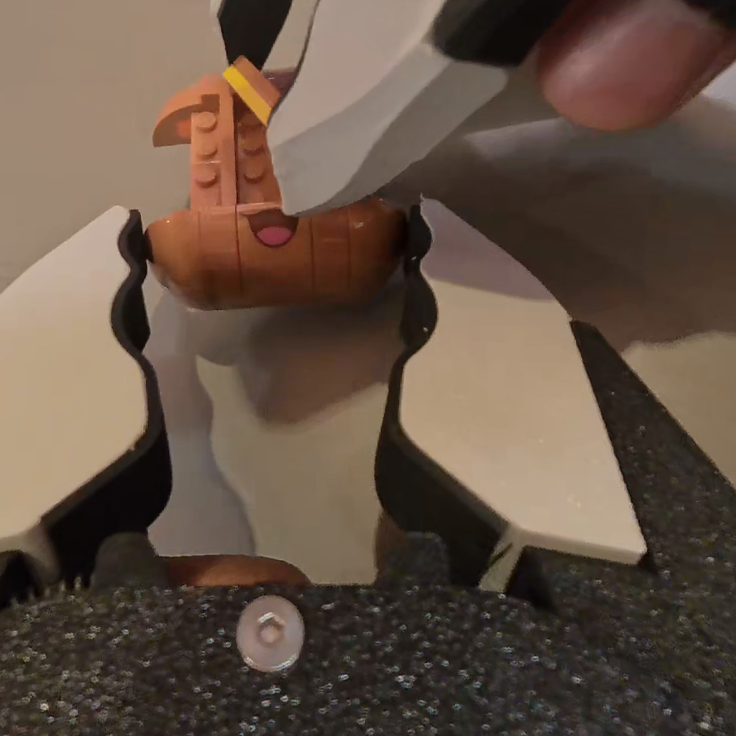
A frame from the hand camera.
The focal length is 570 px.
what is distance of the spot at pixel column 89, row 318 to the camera 8.4 cm
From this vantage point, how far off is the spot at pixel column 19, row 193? 17.4 cm
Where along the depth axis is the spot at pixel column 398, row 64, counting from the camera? 6.5 cm
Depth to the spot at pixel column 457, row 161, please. 16.2 cm
